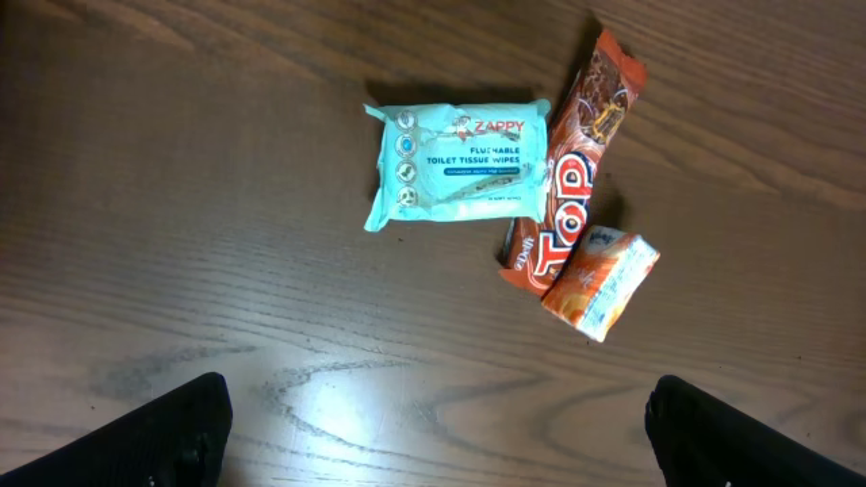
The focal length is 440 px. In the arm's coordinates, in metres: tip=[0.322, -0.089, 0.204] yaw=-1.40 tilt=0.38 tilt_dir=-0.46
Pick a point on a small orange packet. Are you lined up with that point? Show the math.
Small orange packet: at (614, 257)
Going straight down, the gripper lands at: (363, 248)
Gap right in the image: about 0.158 m
Gap up in the image: about -0.002 m
Image right, in the arm's axes = (cos(yaw), sin(yaw)) = (cos(-1.40), sin(-1.40)) = (0.170, -0.985)
Image up, in the arm's axes = (-sin(yaw), cos(yaw)) = (0.985, 0.170)
Move = gap right * image right + gap up * image up = 0.158 * (0.170, -0.985) + (-0.002) * (0.985, 0.170) = (0.025, -0.156) m
New position = tip + move = (0.322, -0.089) + (0.025, -0.156) = (0.347, -0.245) m
Length of the move = sqrt(0.025^2 + (-0.156)^2) = 0.158 m
Lined up (within 0.02 m)? 0.158 >= 0.02, so no
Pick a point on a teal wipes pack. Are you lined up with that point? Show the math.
Teal wipes pack: at (464, 153)
Going straight down, the gripper lands at: (363, 248)
Gap right in the image: about 0.062 m
Gap up in the image: about 0.063 m
Image right, in the arm's axes = (cos(yaw), sin(yaw)) = (cos(-1.40), sin(-1.40)) = (0.170, -0.985)
Image up, in the arm's axes = (-sin(yaw), cos(yaw)) = (0.985, 0.170)
Move = gap right * image right + gap up * image up = 0.062 * (0.170, -0.985) + 0.063 * (0.985, 0.170) = (0.073, -0.050) m
New position = tip + move = (0.322, -0.089) + (0.073, -0.050) = (0.395, -0.139) m
Length of the move = sqrt(0.073^2 + (-0.050)^2) = 0.088 m
Lined up (within 0.02 m)? 0.088 >= 0.02, so no
